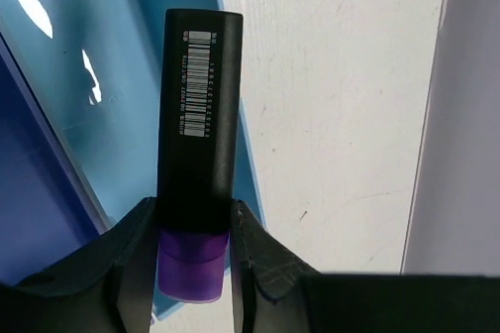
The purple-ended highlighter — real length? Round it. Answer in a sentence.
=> It measures roughly 0.10 metres.
